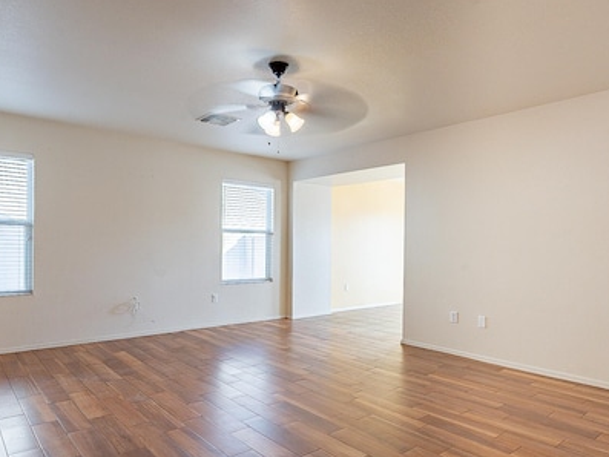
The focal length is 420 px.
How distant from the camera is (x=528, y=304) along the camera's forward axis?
13.7 feet

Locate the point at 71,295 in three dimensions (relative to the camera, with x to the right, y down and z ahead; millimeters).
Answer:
(-2768, 801, 4925)

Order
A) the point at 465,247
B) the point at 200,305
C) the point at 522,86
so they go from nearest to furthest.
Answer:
the point at 522,86, the point at 465,247, the point at 200,305

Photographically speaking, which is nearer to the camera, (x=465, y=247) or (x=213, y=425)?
(x=213, y=425)

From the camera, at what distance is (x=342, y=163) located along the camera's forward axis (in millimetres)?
6139

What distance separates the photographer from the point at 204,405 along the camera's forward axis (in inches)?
123

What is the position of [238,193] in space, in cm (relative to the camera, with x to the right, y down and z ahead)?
(-102, -52, 655)

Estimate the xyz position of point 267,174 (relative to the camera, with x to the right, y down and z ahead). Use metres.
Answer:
(-0.60, -0.86, 6.83)

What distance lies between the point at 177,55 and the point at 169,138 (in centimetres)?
263

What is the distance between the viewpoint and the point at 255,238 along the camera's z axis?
677cm

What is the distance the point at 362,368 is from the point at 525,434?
5.48ft

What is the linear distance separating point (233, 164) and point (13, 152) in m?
2.79

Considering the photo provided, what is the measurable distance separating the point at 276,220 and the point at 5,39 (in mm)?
4519

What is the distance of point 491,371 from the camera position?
161 inches

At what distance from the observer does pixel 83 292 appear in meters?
5.02

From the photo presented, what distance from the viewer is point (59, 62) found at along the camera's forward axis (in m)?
3.24

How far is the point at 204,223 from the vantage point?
20.0 ft

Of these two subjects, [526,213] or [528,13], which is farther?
[526,213]

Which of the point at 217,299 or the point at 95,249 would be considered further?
the point at 217,299

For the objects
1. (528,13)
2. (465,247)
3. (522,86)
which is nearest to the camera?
(528,13)

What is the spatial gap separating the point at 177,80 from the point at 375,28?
5.72ft

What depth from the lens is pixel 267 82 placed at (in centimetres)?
348

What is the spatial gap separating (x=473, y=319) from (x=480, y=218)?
1114mm
